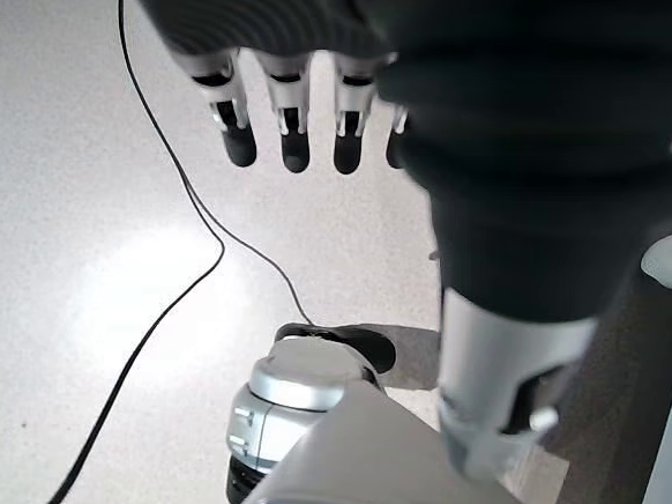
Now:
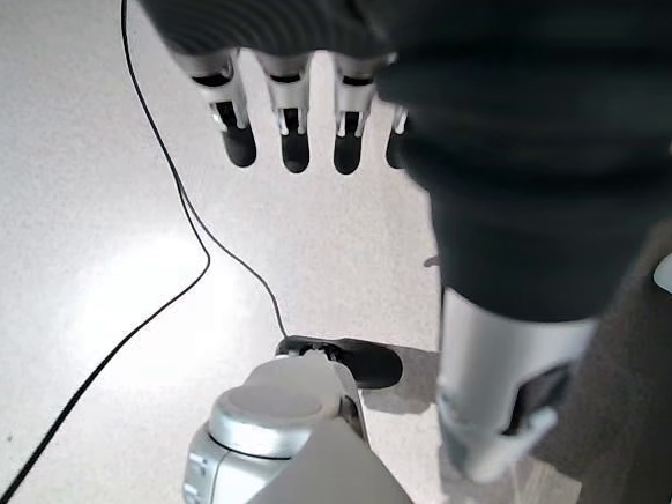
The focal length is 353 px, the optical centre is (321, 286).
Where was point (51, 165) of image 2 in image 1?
[55, 162]
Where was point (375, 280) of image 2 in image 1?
[371, 270]
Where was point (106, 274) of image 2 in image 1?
[111, 267]
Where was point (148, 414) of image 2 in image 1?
[154, 400]
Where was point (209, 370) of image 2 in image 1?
[212, 358]
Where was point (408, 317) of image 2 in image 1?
[402, 305]
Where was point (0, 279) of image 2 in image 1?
[9, 273]
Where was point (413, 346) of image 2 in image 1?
[407, 331]
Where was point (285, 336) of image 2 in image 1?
[285, 323]
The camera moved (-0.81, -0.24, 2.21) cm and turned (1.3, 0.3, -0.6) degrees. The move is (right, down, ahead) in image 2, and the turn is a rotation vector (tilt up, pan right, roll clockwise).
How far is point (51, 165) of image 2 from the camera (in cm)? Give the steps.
Match in image 1: (55, 162)
Lens distortion: small
Without the rotation = (55, 162) rotated by (-1.3, -0.3, 0.6) degrees = (55, 168)
Disparity in x = 55 - 51 = 4 px, too small to triangulate
Depth by eye ≈ 66.8 cm
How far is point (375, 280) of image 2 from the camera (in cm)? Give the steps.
Match in image 1: (371, 270)
Lens distortion: small
Without the rotation = (371, 270) rotated by (-1.3, -0.3, 0.6) degrees = (369, 279)
Disparity in x = 369 - 375 = -6 px, too small to triangulate
Depth by eye ≈ 61.6 cm
